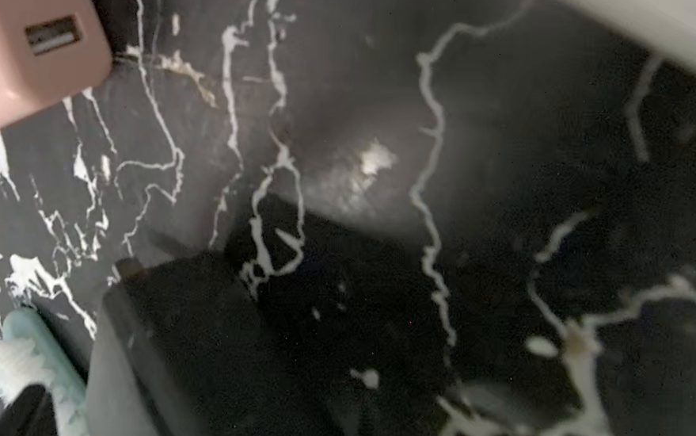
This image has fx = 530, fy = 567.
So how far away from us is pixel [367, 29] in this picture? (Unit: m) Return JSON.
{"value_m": 0.078}
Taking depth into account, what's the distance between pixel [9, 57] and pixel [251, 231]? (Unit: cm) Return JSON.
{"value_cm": 5.5}
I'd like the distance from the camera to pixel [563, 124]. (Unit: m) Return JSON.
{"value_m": 0.075}
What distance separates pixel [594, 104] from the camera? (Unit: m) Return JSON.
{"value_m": 0.072}
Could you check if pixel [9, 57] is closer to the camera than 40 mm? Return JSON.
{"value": false}
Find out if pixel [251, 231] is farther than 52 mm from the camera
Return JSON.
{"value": true}
